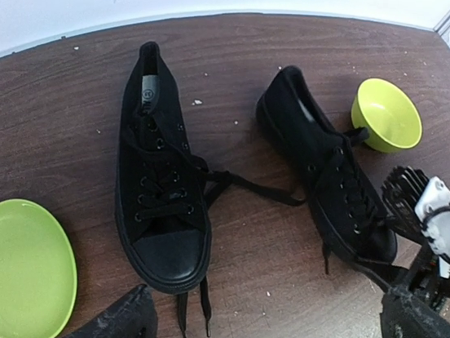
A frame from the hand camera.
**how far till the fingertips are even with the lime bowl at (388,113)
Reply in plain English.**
The lime bowl at (388,113) lies ahead of the gripper tips, along the gripper axis, by 12.9in.

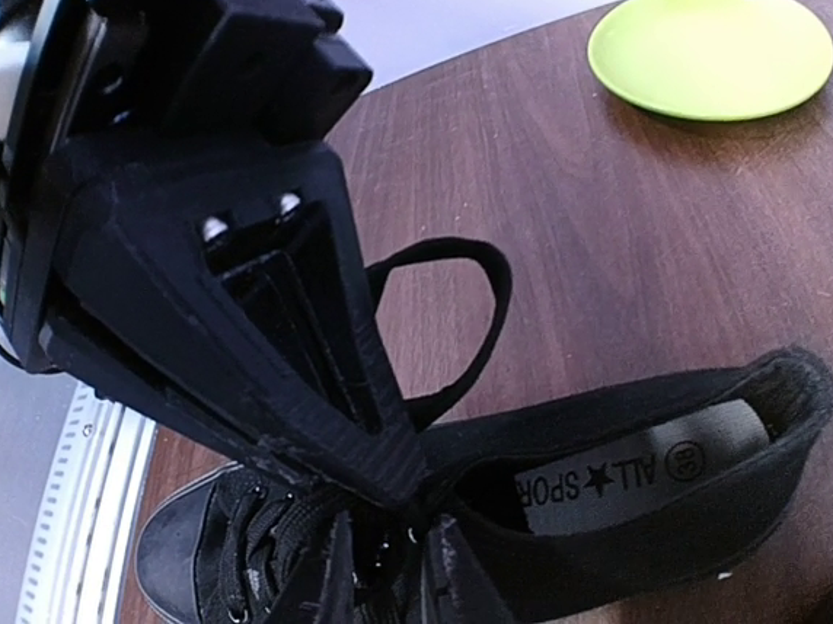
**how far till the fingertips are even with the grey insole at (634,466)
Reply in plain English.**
The grey insole at (634,466) lies ahead of the gripper tips, along the gripper axis, by 1.3in.

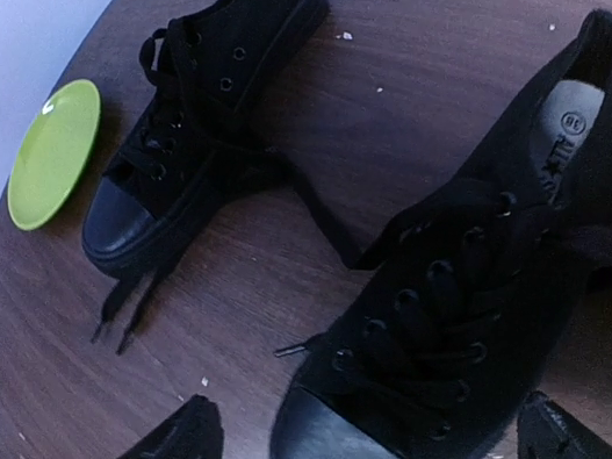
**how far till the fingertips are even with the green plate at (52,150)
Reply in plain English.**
The green plate at (52,150) lies ahead of the gripper tips, along the gripper axis, by 9.1in.

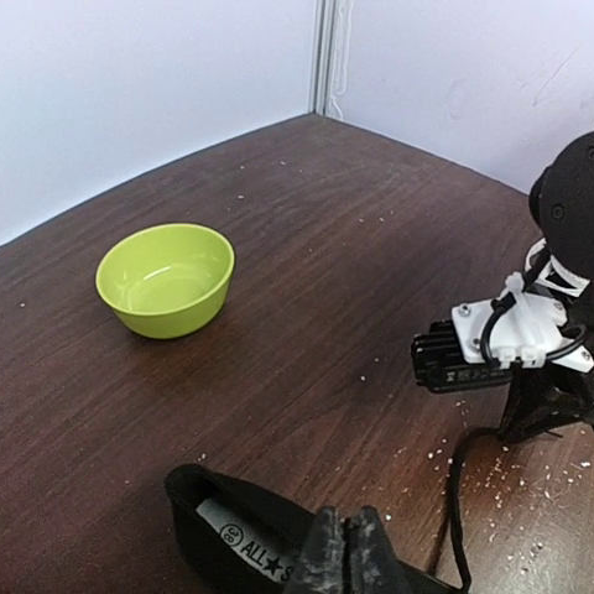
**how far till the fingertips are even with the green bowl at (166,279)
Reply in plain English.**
The green bowl at (166,279) lies ahead of the gripper tips, along the gripper axis, by 10.4in.

